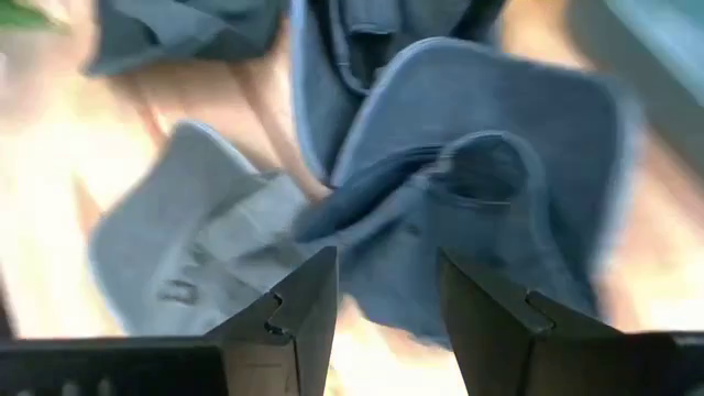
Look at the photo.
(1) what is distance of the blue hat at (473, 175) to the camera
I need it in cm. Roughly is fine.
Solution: 26 cm
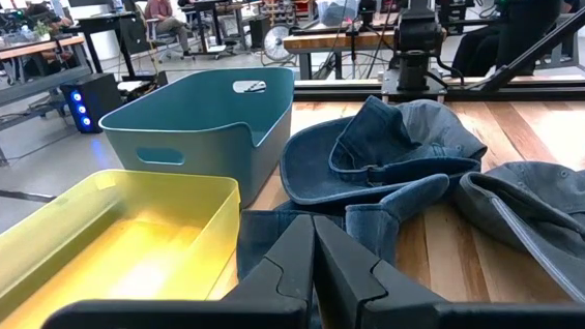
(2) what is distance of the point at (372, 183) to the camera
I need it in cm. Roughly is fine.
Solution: 39 cm
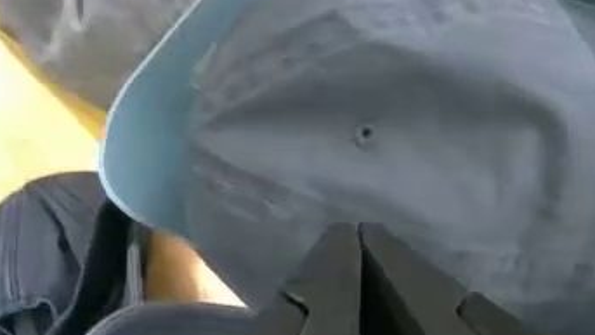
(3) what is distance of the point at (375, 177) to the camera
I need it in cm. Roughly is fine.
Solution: 17 cm
